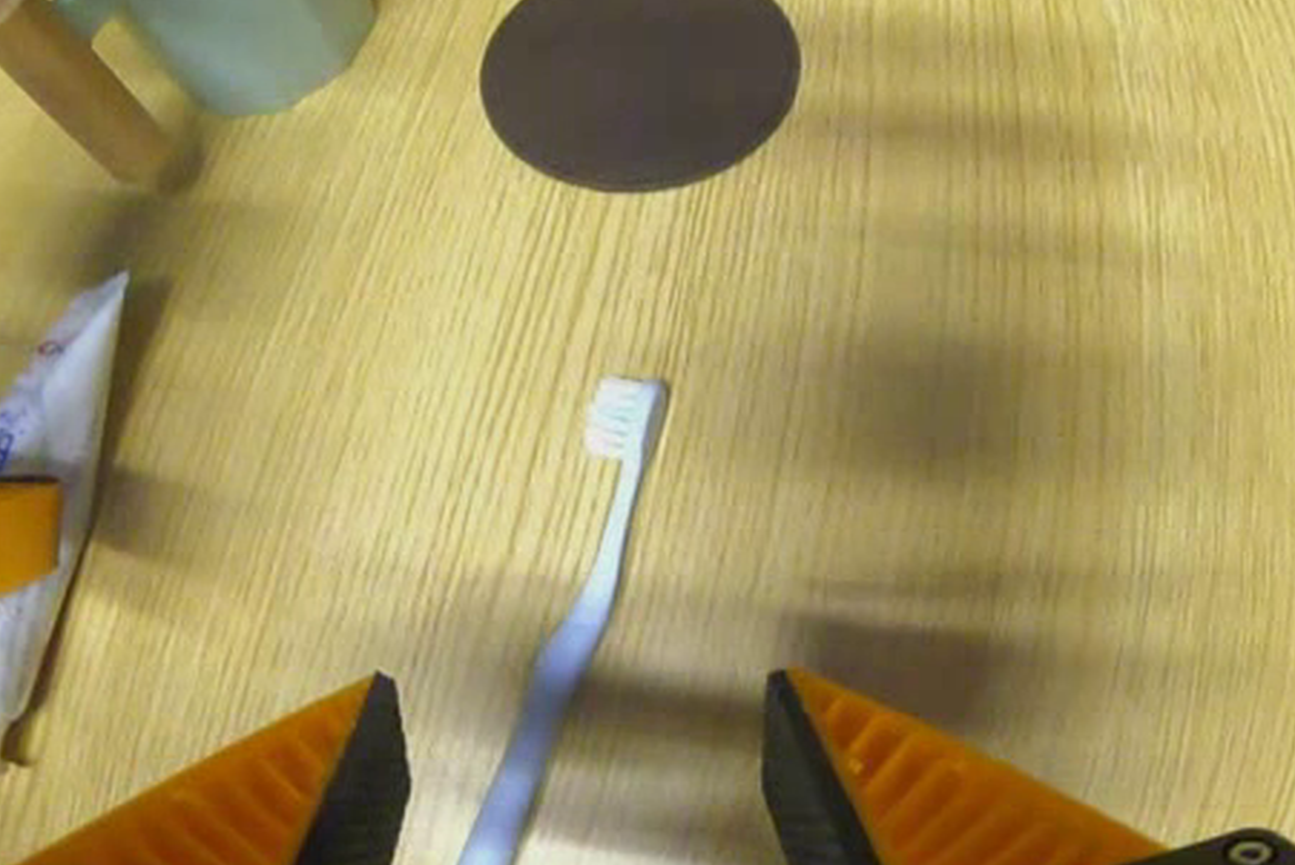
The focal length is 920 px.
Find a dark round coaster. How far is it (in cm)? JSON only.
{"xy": [647, 56], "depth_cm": 24.5}
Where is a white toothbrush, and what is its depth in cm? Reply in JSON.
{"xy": [621, 409], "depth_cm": 20.4}
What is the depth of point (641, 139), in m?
0.234
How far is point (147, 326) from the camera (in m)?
0.243
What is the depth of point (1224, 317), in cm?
18.5
